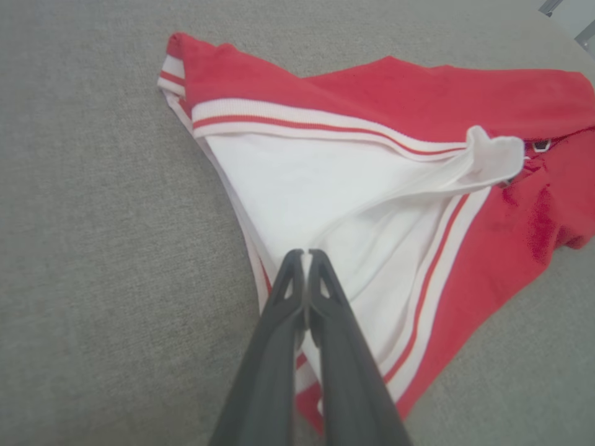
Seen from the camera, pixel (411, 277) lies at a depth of 14 cm.
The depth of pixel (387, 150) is 17 cm.
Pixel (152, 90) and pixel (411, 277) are 17 cm apart.
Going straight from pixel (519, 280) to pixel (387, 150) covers 11 cm.
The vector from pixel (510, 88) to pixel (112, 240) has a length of 31 cm.
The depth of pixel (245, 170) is 14 cm.
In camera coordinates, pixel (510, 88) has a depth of 25 cm.
